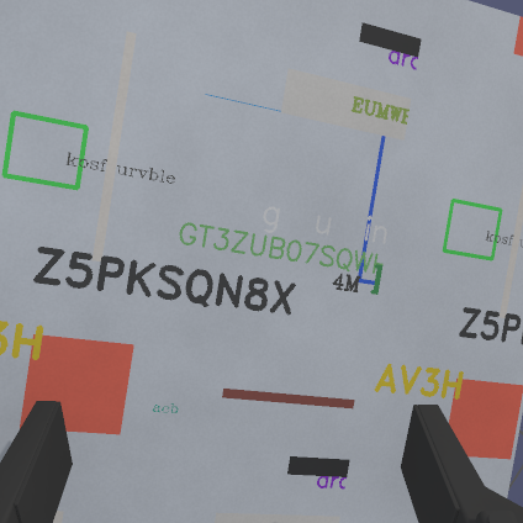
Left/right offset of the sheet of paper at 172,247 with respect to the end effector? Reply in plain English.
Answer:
Close to 18 millimetres left.
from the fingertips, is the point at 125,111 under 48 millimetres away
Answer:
nope
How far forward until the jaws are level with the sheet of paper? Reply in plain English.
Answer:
32 millimetres along the approach axis.
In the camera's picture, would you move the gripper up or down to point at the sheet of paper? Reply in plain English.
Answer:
Move up in the image.
